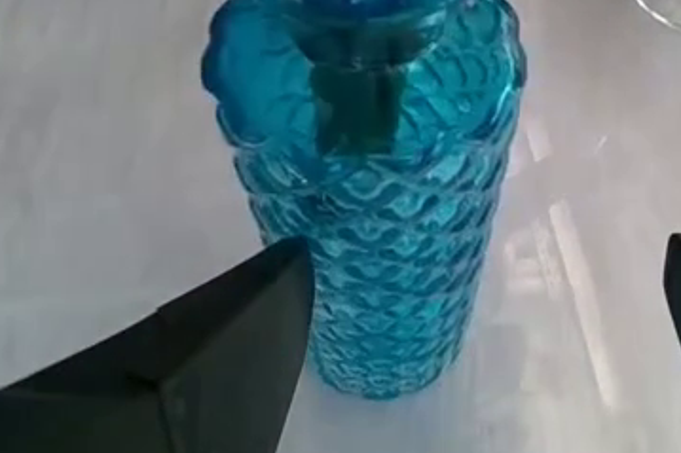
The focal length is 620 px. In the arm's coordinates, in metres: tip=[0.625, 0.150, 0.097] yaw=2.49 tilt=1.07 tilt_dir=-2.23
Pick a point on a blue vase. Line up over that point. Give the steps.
Blue vase: pixel (414, 126)
Where the gripper would land: (458, 436)
Error right in the picture: about -0.013 m
Error up in the picture: about 0.012 m
Picture right, in the arm's axes = (cos(yaw), sin(yaw)) = (cos(2.49), sin(2.49)) = (-0.795, 0.606)
Picture up, in the arm's axes = (-sin(yaw), cos(yaw)) = (-0.606, -0.795)
Move = error right * picture right + error up * picture up = -0.013 * (-0.795, 0.606) + 0.012 * (-0.606, -0.795) = (0.003, -0.017) m
New position = tip + move = (0.625, 0.150) + (0.003, -0.017) = (0.628, 0.133) m
Length of the move = sqrt(0.003^2 + (-0.017)^2) = 0.017 m
Lined up before moving (within 0.02 m)? 0.017 < 0.02, so yes
